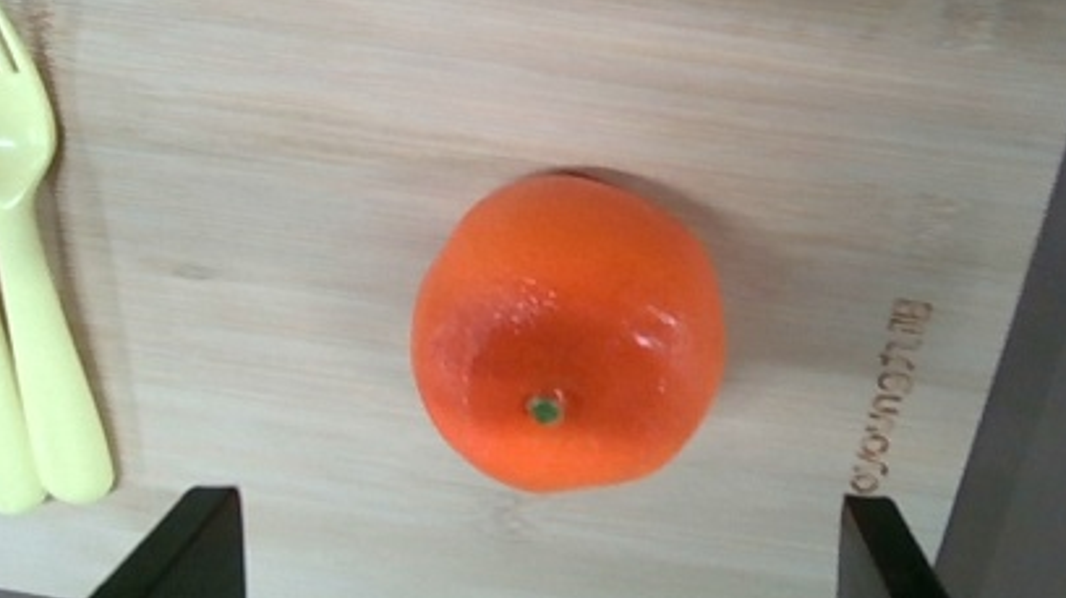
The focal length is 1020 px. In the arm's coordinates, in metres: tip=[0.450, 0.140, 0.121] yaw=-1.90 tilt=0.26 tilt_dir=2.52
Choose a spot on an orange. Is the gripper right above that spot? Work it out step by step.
Orange: pixel (565, 319)
Spot straight below the gripper: (578, 365)
Offset right in the image ~ -0.002 m
Offset up in the image ~ 0.010 m
Image right, in the arm's axes = (cos(yaw), sin(yaw)) = (cos(-1.90), sin(-1.90)) = (-0.323, -0.946)
Image up, in the arm's axes = (-sin(yaw), cos(yaw)) = (0.946, -0.323)
Move = offset right * image right + offset up * image up = -0.002 * (-0.323, -0.946) + 0.010 * (0.946, -0.323) = (0.010, -0.001) m
Goal = tip + move = (0.450, 0.140) + (0.010, -0.001) = (0.460, 0.139) m
Distance to move = sqrt(0.010**2 + (-0.001)**2) = 0.010 m
Lined up (within 0.02 m)? 0.010 < 0.02, so yes
